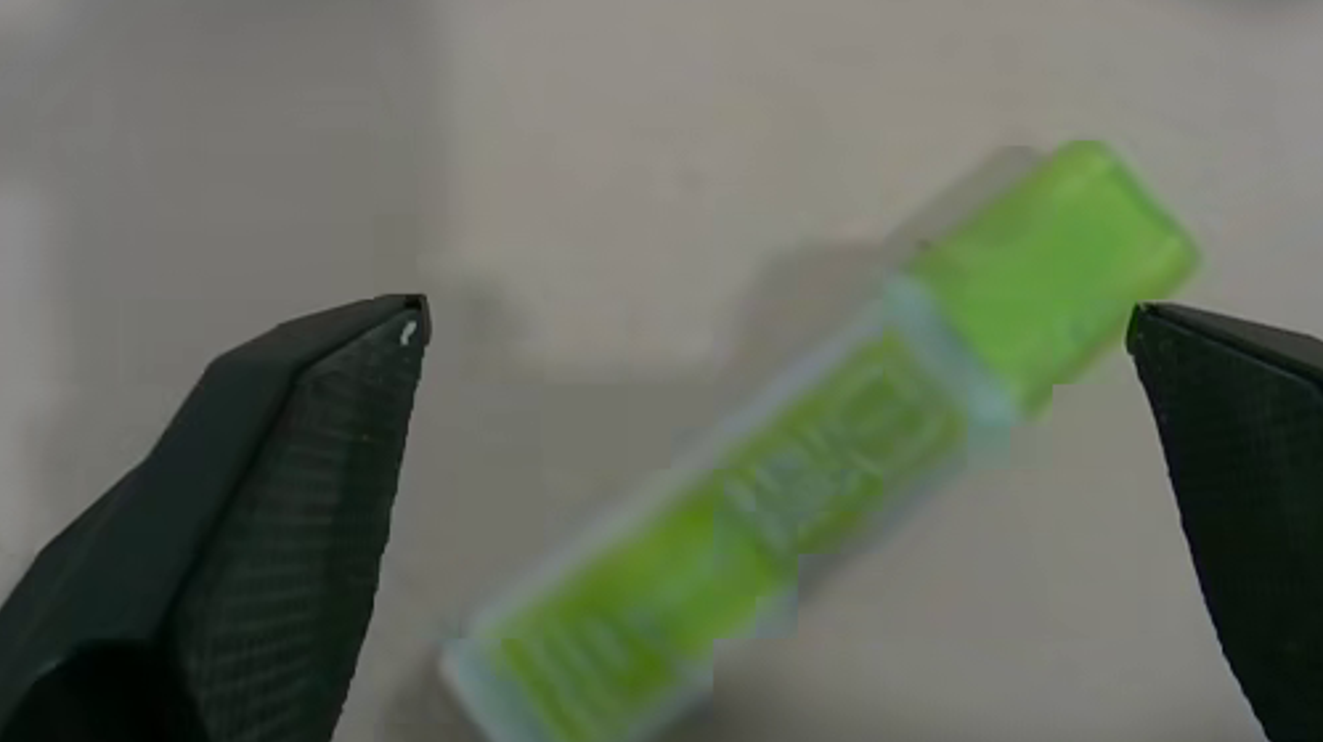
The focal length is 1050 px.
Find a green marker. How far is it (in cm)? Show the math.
Location: (568, 669)
Edges: (490, 738), (1152, 199)
Size in the image = √((1152 − 490)² + (738 − 199)²) = 854 px
Actual size ≈ 11.3 cm
Depth = focal length × actual size / size in the image = 1050 × 11.3 / 854 = 13.9 cm
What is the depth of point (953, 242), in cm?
14.7
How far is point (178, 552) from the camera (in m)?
0.06
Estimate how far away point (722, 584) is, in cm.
13.1
